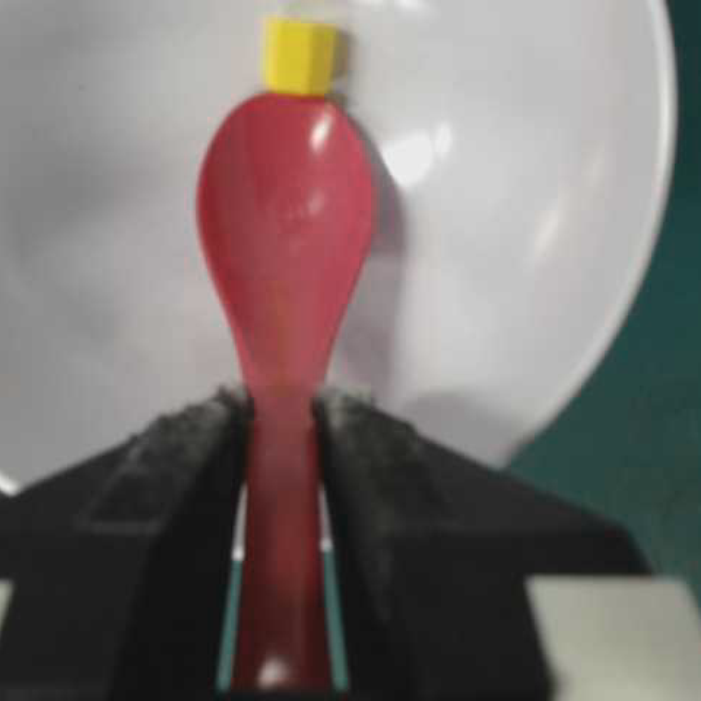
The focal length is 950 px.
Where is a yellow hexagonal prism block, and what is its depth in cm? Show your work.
Pixel: (301, 54)
Opposite edges: (263, 54), (332, 60)
Size in pixels = √((332 − 263)² + (60 − 54)²) = 69 px
Real size ≈ 1.4 cm
Distance = focal length × real size / size in pixels = 950 × 1.4 / 69 = 19.3 cm
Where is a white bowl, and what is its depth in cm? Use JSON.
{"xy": [9, 218], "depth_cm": 19.0}
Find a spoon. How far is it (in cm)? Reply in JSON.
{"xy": [282, 292], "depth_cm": 17.8}
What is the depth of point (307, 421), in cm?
14.7
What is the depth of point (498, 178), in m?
0.185
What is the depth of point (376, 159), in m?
0.200
